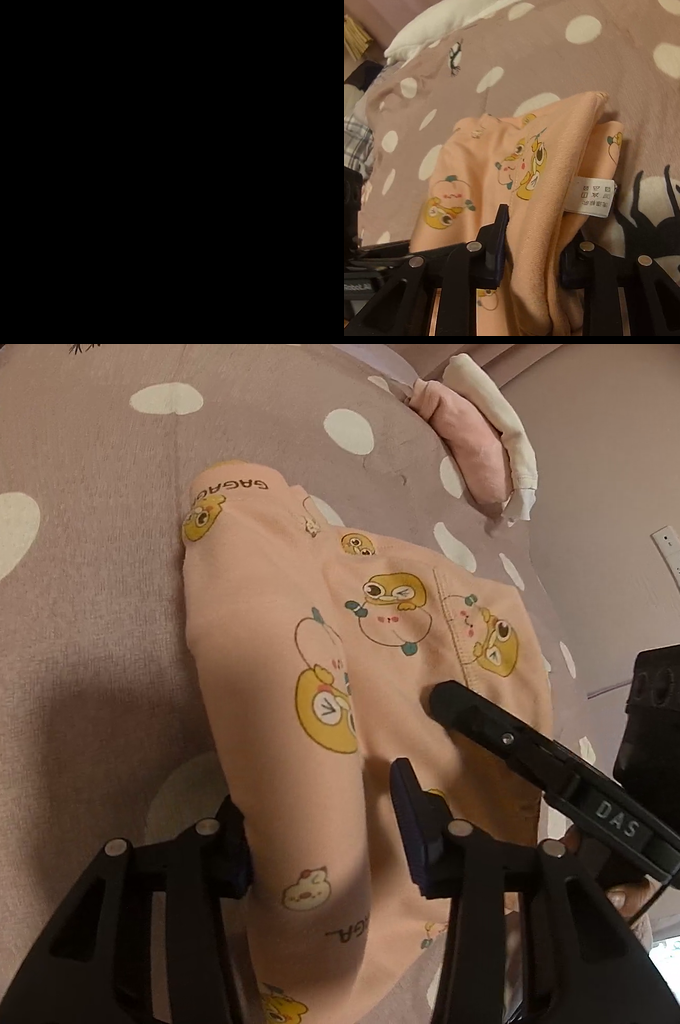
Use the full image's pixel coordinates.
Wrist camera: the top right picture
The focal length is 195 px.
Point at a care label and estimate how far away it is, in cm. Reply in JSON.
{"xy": [592, 197], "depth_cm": 8.9}
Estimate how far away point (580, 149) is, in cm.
8.9
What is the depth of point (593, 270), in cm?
6.4
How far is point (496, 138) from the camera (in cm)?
18.0
